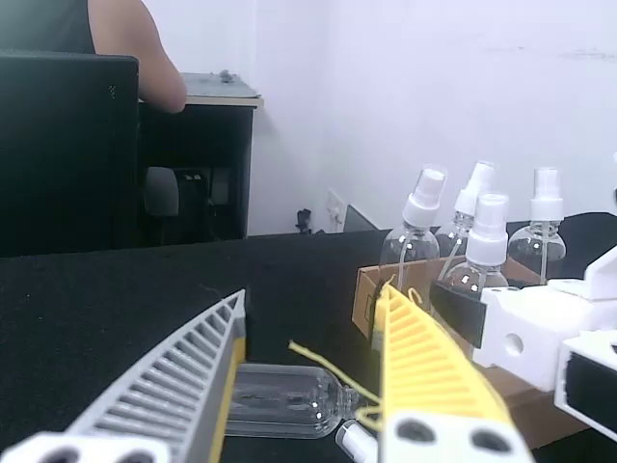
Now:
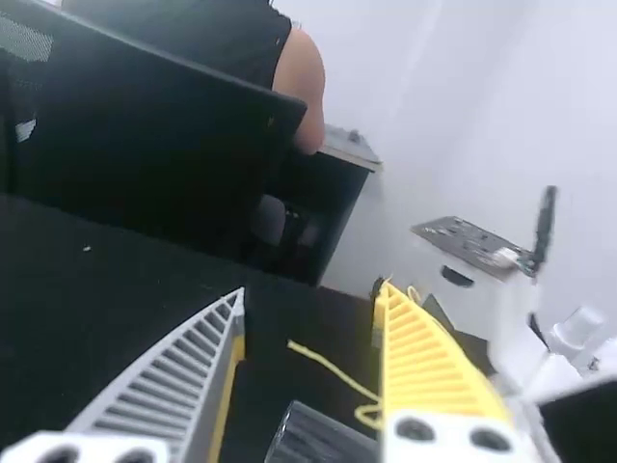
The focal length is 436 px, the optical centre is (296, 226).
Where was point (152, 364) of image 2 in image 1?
on the gripper
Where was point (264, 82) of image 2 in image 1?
[83, 46]
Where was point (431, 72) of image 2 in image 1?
out of view
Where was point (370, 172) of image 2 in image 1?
[254, 108]
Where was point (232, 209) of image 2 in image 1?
[111, 195]
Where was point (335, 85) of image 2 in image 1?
[185, 30]
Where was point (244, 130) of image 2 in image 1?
[84, 108]
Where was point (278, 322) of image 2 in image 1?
[175, 291]
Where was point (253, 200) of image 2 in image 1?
[128, 178]
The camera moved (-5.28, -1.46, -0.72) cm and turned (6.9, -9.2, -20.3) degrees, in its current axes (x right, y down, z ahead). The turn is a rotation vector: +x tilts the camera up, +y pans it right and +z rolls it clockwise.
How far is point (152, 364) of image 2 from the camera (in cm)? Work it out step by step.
Same point in image 1: it moves with the camera, so can't triangulate
Depth: about 9.5 cm
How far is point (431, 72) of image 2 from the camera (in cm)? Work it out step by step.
Same point in image 1: out of view, so can't triangulate
Depth: about 152.5 cm
